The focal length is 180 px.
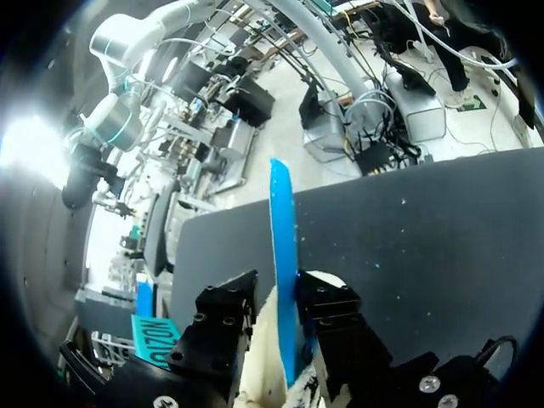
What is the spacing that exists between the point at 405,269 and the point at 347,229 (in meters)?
0.078

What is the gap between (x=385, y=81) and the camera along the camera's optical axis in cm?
64.8

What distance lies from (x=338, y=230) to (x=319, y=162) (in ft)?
3.474

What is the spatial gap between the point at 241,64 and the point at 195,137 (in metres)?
2.149

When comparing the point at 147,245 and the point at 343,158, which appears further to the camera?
the point at 147,245

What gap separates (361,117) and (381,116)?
0.113 metres

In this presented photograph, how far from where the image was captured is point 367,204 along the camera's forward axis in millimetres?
176

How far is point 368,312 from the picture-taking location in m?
0.136

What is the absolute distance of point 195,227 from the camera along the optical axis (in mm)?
499

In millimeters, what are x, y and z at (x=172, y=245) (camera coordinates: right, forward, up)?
(-739, 1092, -254)

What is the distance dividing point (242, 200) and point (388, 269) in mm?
1666

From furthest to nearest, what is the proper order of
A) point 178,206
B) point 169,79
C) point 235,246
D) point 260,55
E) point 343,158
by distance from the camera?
point 169,79, point 260,55, point 178,206, point 343,158, point 235,246

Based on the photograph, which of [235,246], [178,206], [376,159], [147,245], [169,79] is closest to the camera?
[235,246]

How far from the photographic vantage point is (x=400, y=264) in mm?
132

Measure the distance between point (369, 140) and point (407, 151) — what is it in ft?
0.720

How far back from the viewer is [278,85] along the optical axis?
84.98 inches

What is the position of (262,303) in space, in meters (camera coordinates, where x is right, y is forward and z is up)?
(-0.021, 0.230, -0.135)

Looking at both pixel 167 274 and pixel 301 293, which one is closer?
pixel 301 293

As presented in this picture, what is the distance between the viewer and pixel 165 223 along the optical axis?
1.040m

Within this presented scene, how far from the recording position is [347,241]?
0.590ft

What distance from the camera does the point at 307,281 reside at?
0.094 meters

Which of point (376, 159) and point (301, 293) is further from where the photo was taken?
point (376, 159)

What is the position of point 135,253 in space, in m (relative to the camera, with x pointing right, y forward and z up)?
(-3.502, 3.318, -1.104)
